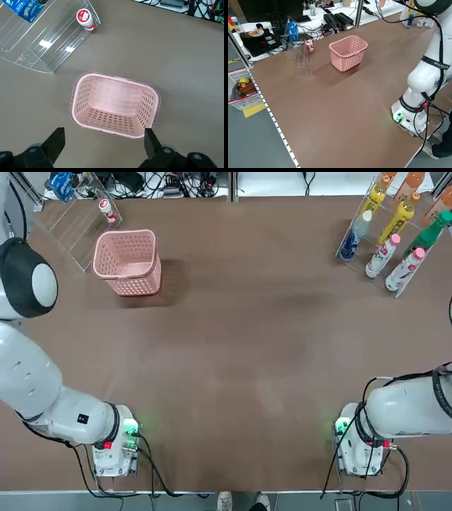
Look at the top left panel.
**Question:** Give me the range from the camera to the blue packet at [24, 7]. In cm, please. Answer in a sentence.
**Answer:** It's 35.8 centimeters away.

**Question:** Horizontal and vertical move so the jaws point at the blue packet at [24, 7], in cm? Answer in a sentence.
**Answer:** Move the gripper 22.9 centimeters left and 23.2 centimeters up.

